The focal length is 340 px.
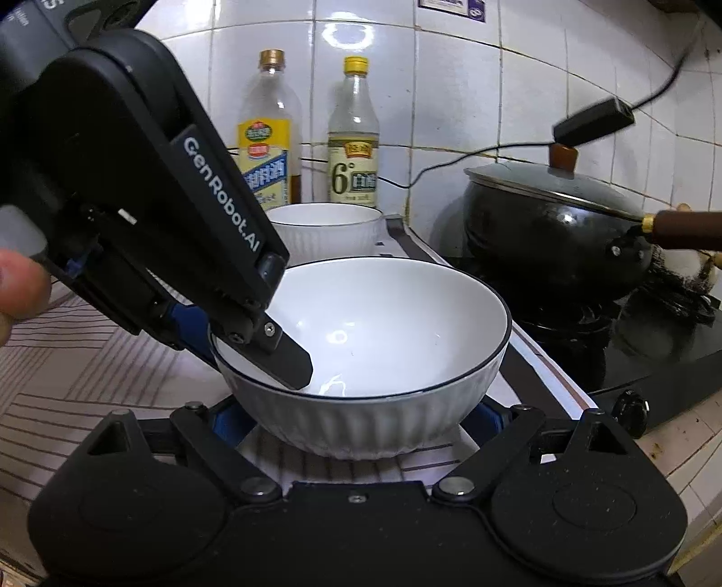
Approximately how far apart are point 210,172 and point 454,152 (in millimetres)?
508

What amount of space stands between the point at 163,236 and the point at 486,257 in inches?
13.84

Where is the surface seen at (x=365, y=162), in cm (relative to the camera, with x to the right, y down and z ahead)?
(0.8, -18.4, 38.4)

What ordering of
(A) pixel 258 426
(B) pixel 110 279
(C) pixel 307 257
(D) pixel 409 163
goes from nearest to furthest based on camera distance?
(B) pixel 110 279 → (A) pixel 258 426 → (C) pixel 307 257 → (D) pixel 409 163

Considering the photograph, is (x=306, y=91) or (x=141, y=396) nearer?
(x=141, y=396)

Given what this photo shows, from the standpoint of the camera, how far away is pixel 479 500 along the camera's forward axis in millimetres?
53

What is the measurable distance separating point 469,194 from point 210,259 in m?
0.376

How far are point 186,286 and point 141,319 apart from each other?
0.055 metres

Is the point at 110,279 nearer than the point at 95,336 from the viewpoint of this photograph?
Yes

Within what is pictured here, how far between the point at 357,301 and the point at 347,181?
276 mm

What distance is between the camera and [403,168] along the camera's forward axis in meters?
0.483

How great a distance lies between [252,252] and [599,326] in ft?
1.318

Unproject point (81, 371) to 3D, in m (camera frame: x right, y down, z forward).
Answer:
(-0.193, 0.041, 0.172)

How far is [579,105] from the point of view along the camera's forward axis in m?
0.451

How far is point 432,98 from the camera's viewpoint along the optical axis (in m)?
0.435

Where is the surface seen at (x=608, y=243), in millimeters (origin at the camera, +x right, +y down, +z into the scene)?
(236, -65, 249)

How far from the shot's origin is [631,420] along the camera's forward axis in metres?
0.226

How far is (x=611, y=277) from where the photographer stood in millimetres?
264

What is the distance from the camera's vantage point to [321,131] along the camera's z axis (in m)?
0.440

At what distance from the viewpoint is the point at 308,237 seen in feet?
0.892

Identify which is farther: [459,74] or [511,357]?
[459,74]

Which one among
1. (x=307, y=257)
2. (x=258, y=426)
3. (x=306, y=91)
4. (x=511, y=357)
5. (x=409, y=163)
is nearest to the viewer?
(x=258, y=426)

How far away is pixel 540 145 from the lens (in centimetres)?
48.2
